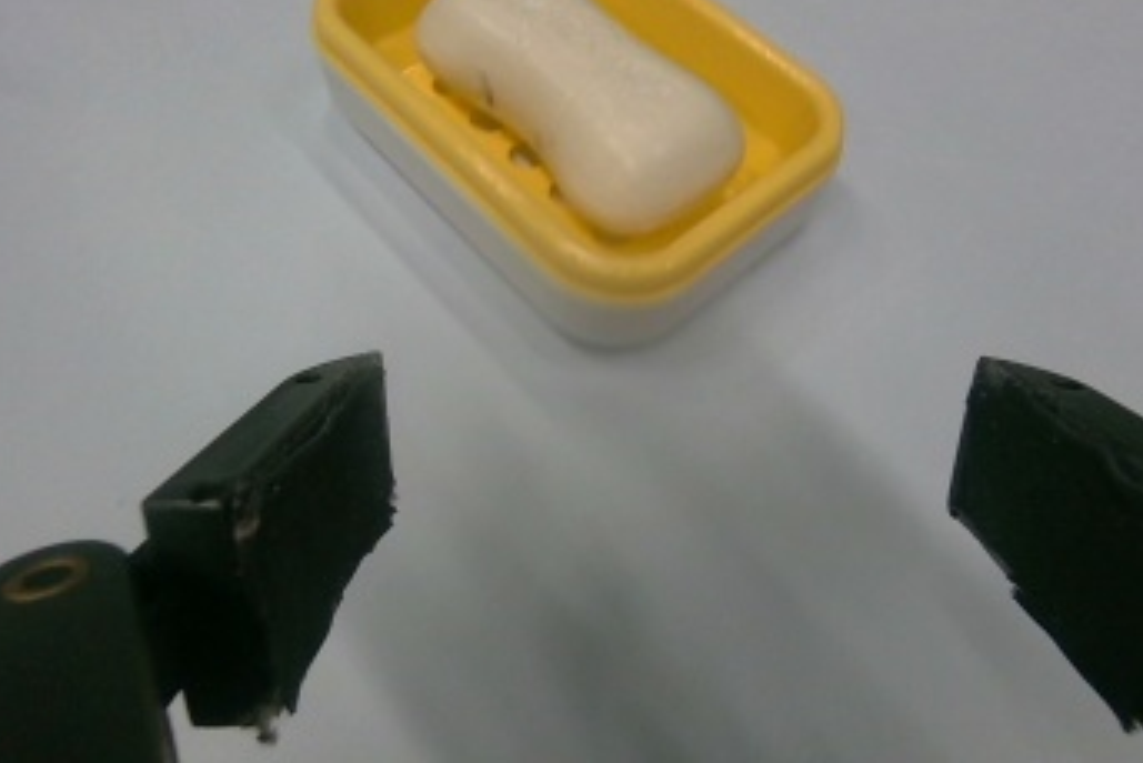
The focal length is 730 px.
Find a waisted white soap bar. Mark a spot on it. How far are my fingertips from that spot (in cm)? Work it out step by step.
Where the fingertips would meet: at (655, 404), depth ≈ 11.2 cm
Waisted white soap bar: at (631, 131), depth ≈ 16.9 cm
Forward = object depth − fingertip depth = 16.9 − 11.2 = 5.7 cm
Right of the fingertips ≈ -0.1 cm
Down from the fingertips ≈ -6.1 cm
Distance = √(forward² + right² + down²) = √(5.7² + (-0.1)² + (-6.1)²) = 8.3 cm
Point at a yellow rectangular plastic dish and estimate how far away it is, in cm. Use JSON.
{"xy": [611, 288], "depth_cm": 15.7}
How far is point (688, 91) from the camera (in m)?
0.177
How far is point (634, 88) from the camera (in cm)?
17.5
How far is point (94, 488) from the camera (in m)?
0.159
